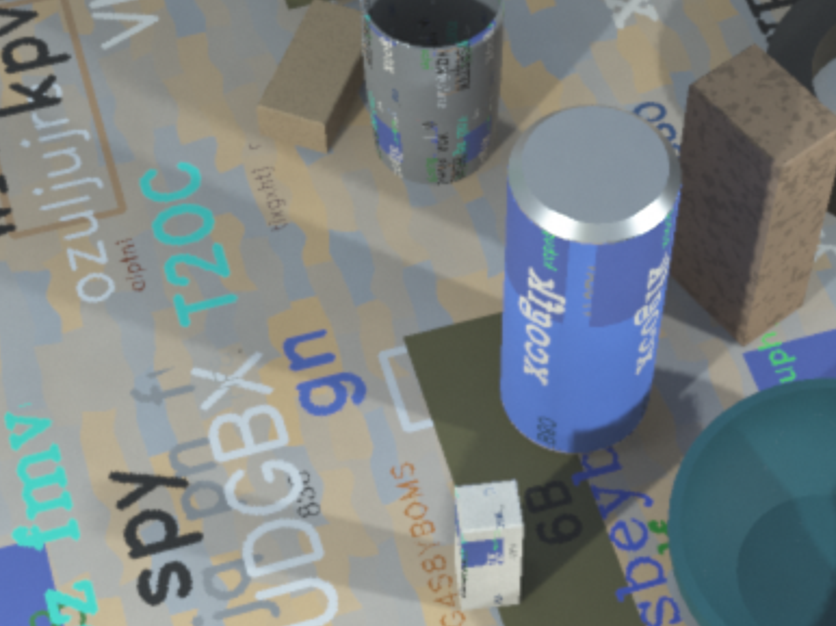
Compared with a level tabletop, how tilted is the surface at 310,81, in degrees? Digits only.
0
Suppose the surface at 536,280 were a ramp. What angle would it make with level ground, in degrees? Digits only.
90
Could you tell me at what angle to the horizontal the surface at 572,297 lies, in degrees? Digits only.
90
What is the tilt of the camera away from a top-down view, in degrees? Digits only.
34
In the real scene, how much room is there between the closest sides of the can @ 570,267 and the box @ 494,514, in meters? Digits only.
0.043
